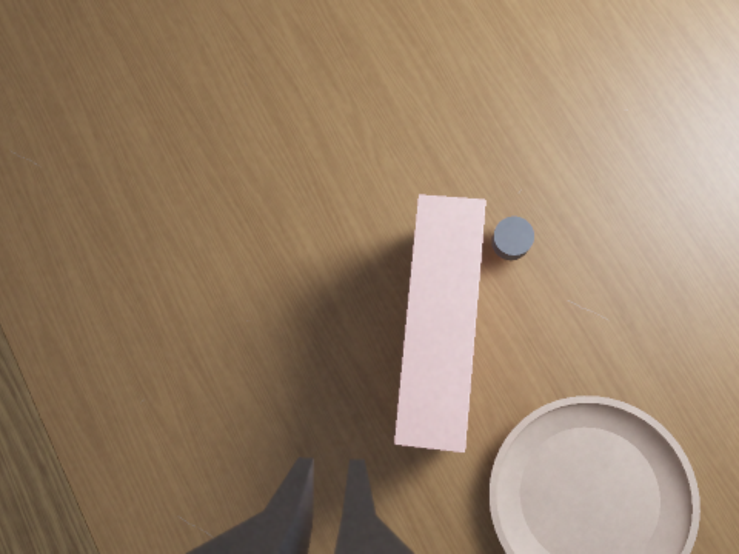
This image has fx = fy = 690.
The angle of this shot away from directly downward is 11 deg.
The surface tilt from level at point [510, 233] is 0 deg.
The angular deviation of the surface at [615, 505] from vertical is 90 deg.
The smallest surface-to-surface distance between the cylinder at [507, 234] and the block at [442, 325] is 1.1 cm.
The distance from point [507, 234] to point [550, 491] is 17.8 cm.
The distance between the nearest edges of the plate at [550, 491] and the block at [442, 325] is 2.6 cm.
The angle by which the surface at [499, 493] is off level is 35 deg.
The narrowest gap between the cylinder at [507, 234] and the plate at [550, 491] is 10.2 cm.
